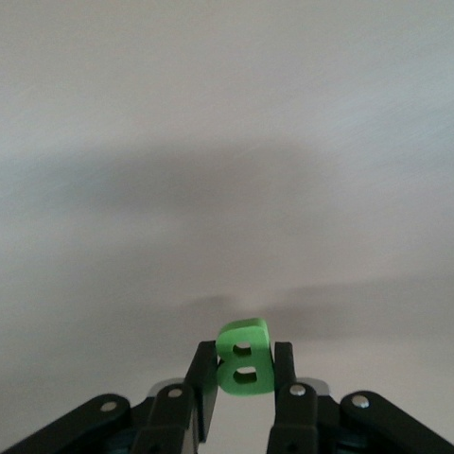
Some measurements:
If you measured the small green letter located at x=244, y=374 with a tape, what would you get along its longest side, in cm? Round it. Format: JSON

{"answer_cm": 3}

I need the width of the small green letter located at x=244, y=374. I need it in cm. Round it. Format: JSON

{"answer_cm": 2}

